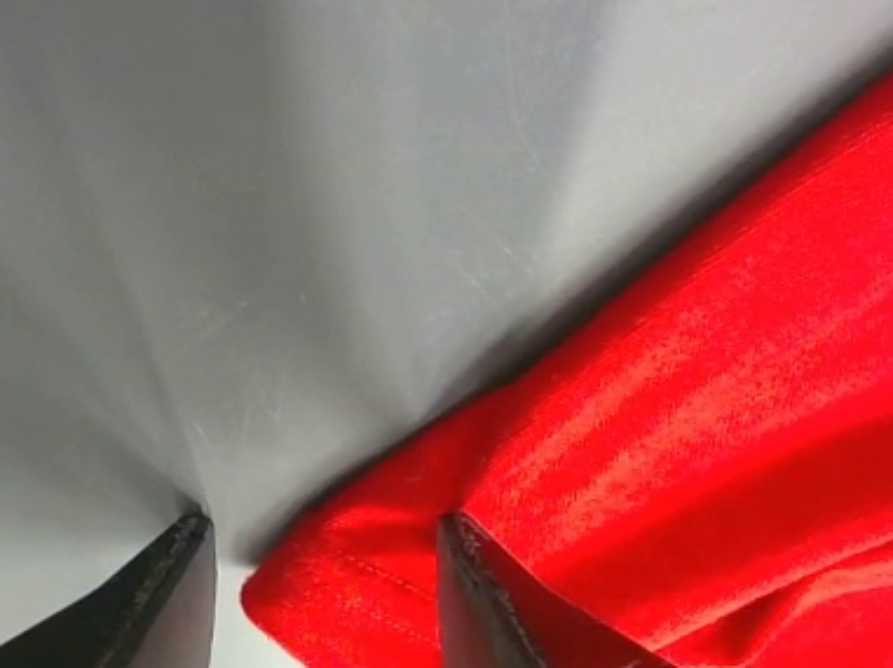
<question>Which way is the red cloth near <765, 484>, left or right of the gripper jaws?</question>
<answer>Right.</answer>
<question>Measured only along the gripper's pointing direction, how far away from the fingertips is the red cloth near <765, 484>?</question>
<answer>0.9 cm.</answer>
